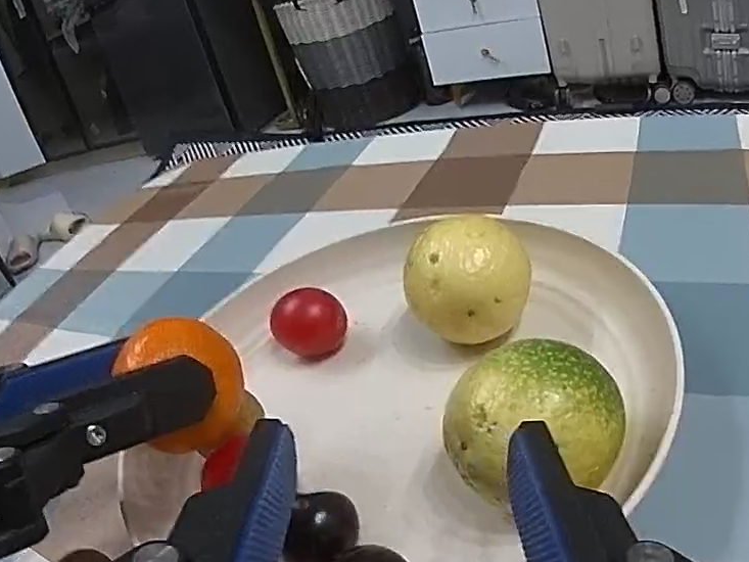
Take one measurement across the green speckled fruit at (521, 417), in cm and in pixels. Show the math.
Real size ≈ 5.1 cm
Opposite edges: (443, 428), (623, 405)
Size in the image = √((623 - 443)² + (428 - 405)²) = 181 px
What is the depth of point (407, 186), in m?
0.414
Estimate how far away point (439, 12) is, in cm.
200.7
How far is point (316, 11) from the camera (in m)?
2.110
